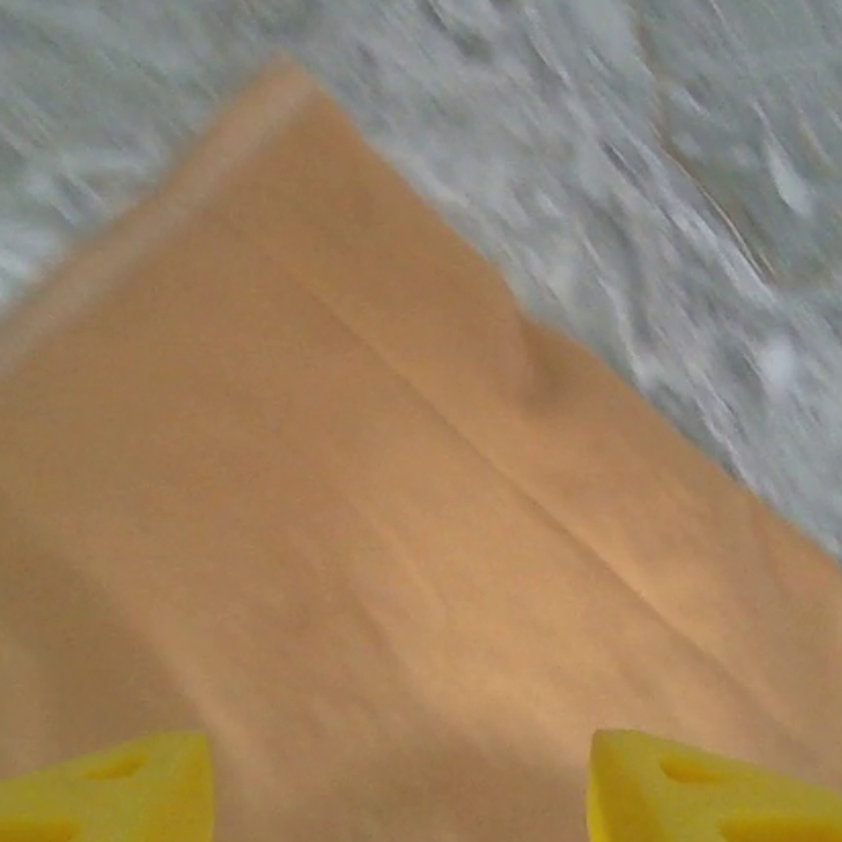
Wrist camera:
Please report the left/right offset of the tan cloth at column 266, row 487 from the gripper.
A) right 1.5 inches
B) left 1.5 inches
-> B
From the fingertips, how far forward (along the gripper axis) is the tan cloth?
A) 5.5 inches
B) 11.4 inches
-> A
